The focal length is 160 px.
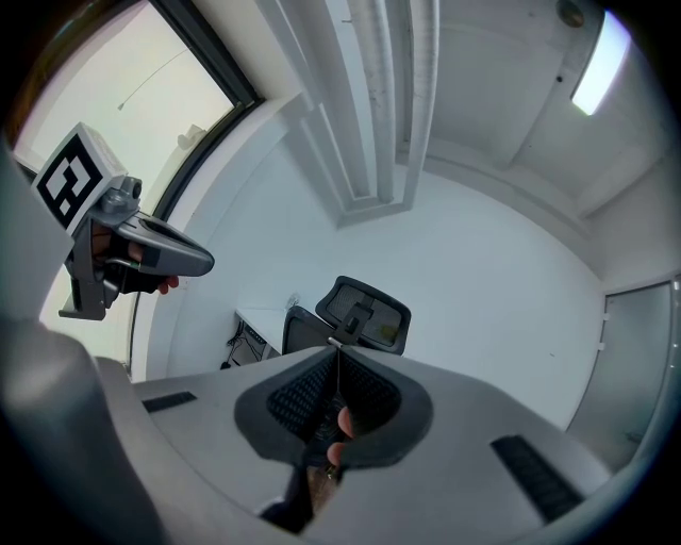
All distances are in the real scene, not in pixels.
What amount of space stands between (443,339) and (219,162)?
1483mm

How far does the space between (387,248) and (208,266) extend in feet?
3.848

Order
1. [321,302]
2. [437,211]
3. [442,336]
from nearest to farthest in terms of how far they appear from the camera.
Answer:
[321,302] < [442,336] < [437,211]

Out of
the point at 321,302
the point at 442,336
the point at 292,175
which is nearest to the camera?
the point at 321,302

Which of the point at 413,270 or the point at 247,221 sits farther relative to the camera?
the point at 413,270

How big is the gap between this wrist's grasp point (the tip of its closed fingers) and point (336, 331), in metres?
0.353

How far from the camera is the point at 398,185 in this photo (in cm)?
125.8

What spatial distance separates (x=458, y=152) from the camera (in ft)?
4.162

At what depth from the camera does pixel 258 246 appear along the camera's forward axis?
730 millimetres

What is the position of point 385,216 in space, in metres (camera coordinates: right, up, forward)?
(0.371, 0.448, 1.266)

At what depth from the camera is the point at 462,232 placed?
42.57 inches

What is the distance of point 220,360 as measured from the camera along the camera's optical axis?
74.3 centimetres

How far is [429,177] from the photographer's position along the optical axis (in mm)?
1272

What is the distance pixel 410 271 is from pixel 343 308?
0.772 metres

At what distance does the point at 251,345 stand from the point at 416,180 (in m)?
1.399

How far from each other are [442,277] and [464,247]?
31.8 cm

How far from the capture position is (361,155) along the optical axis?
0.905 m

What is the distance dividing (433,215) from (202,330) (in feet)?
5.530

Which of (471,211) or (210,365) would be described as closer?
(210,365)

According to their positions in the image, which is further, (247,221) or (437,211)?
(437,211)

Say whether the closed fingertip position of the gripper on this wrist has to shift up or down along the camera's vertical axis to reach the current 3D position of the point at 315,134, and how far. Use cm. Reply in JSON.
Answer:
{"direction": "up", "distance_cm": 77.0}

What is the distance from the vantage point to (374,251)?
47.52 inches

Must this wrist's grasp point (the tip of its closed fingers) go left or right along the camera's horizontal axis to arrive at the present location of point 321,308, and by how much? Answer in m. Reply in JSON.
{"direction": "left", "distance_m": 0.059}

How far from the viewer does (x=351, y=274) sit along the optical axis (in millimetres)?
1199

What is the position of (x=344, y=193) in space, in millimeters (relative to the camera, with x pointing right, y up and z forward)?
(27, 629, 1229)

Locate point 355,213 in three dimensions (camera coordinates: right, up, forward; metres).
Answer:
(0.130, 0.494, 1.336)

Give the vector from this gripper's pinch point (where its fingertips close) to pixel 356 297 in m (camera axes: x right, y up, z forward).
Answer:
(0.058, -0.031, 0.391)
